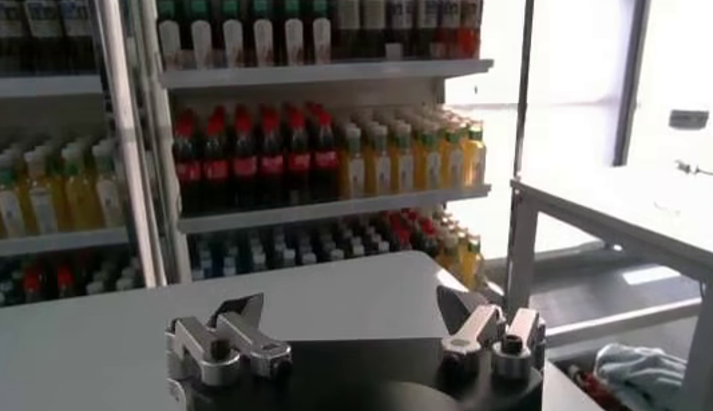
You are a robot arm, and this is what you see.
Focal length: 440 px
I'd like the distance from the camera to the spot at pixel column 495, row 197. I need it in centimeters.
Estimated at 208.6 centimeters.
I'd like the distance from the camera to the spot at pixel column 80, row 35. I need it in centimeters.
Estimated at 97.7 centimeters.
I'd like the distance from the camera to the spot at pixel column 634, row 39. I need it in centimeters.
Estimated at 201.6 centimeters.
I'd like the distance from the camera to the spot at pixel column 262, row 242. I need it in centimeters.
Estimated at 130.5 centimeters.
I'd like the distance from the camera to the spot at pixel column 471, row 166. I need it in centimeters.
Estimated at 128.9 centimeters.
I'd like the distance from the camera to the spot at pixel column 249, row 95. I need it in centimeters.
Estimated at 139.1 centimeters.
